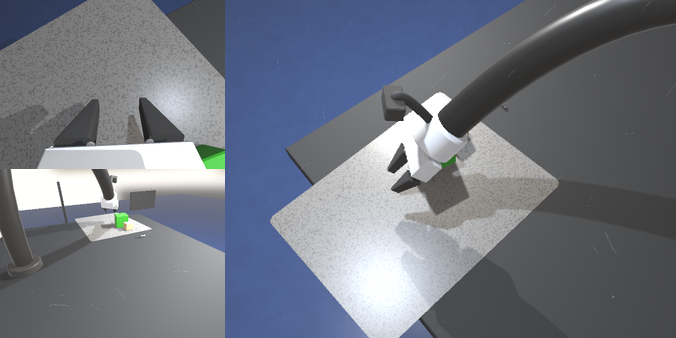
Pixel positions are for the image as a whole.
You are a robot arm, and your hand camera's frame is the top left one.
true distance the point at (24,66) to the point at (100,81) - 11.4 cm
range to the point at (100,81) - 21.3 cm
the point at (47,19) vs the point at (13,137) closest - The point at (13,137)
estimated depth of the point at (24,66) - 23.9 cm
